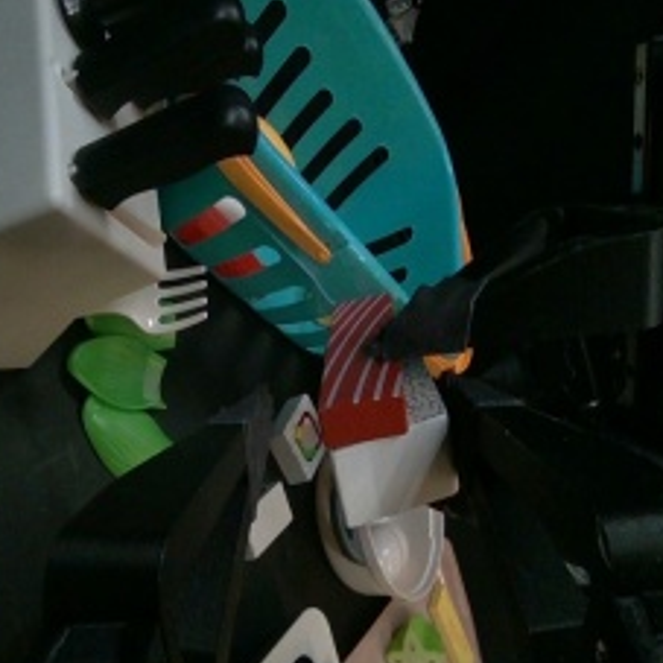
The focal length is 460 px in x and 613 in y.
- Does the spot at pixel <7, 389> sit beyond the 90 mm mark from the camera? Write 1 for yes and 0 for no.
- 1
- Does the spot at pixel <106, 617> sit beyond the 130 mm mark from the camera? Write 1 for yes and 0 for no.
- 0
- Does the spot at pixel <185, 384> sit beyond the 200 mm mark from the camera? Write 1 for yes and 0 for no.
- 1
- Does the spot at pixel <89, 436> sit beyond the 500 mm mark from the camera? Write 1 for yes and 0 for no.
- 0
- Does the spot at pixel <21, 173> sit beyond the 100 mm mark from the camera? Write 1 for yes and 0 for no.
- 1
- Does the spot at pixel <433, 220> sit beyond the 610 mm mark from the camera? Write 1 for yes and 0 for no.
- 0
